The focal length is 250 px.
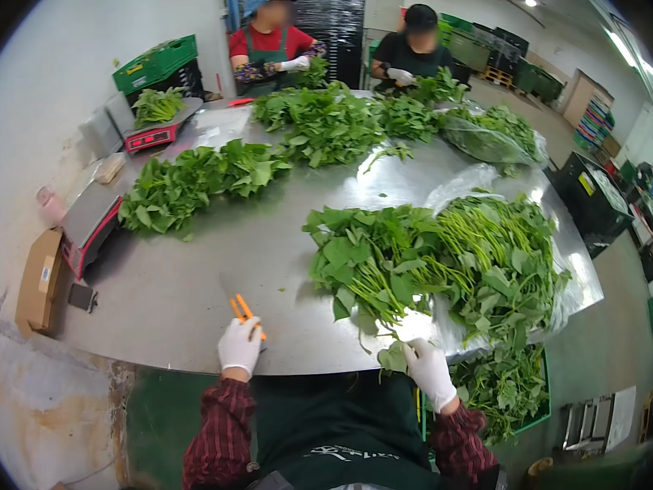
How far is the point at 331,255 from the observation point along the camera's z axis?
1.710 feet

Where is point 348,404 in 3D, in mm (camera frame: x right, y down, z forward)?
(49, 356, 479)

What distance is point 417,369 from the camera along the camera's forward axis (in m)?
0.355

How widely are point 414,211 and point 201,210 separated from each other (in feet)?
1.990

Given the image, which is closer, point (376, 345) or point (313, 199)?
point (376, 345)

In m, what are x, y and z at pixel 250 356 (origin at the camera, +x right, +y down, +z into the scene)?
(-0.138, 0.201, 0.410)

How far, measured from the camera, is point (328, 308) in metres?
0.541

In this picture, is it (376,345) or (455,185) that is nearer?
(376,345)

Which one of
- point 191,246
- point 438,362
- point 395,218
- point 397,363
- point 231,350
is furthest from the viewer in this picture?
point 191,246

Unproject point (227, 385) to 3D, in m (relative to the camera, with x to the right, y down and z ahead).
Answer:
(-0.172, 0.242, 0.361)

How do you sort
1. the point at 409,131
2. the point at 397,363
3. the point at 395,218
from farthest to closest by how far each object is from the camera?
1. the point at 409,131
2. the point at 395,218
3. the point at 397,363

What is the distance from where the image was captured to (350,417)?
44.1 centimetres

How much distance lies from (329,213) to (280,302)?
22.3cm

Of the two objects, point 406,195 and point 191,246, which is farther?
point 406,195

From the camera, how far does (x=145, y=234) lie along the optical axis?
64.5 cm

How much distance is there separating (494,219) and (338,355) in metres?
0.519

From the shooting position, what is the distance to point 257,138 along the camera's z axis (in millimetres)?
922

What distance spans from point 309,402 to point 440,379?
303mm

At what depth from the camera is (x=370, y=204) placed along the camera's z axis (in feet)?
2.311

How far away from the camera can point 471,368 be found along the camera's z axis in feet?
2.087

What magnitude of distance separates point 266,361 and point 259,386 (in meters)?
0.115

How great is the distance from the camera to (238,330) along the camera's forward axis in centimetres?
44.0

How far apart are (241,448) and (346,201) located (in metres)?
0.658
